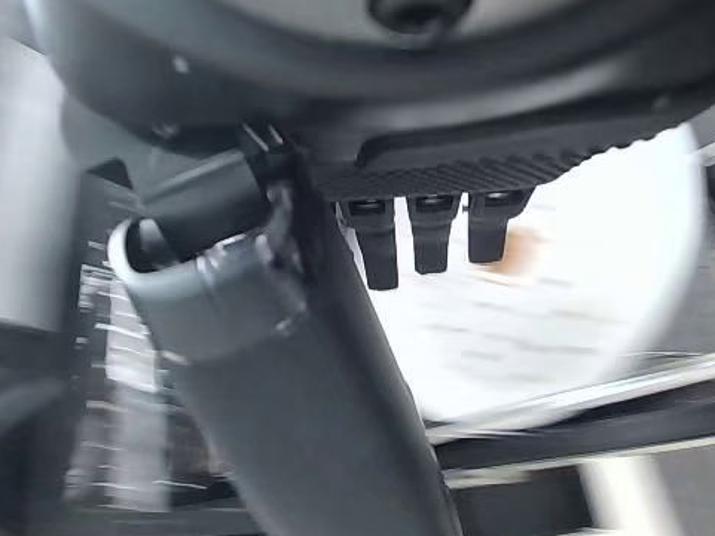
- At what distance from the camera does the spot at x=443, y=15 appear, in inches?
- about 2 in
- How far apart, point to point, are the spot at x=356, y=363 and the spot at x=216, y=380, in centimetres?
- about 2 cm
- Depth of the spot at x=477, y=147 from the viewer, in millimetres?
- about 63 mm
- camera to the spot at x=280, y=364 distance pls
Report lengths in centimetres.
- about 6 cm
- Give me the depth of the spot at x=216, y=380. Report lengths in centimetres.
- about 6 cm
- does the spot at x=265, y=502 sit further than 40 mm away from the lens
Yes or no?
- yes
